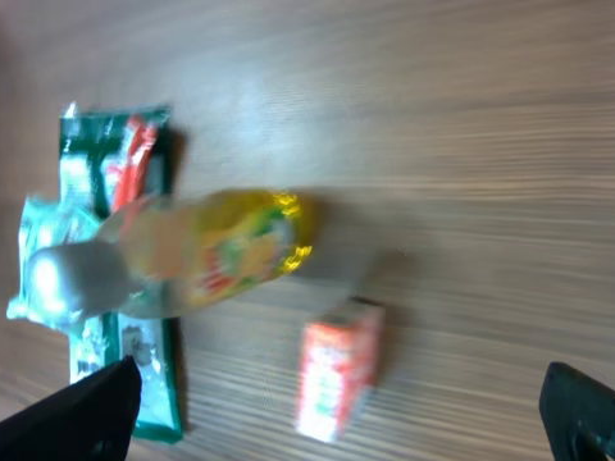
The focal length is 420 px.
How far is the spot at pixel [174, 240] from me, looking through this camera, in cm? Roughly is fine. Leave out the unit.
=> 19
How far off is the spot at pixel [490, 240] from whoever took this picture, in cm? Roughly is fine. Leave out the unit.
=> 23
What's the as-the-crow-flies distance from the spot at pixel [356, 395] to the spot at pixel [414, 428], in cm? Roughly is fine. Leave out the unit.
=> 6
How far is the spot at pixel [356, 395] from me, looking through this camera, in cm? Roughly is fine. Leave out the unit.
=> 25
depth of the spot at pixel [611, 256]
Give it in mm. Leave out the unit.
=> 204
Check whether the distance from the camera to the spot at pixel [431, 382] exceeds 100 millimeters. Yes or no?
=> yes
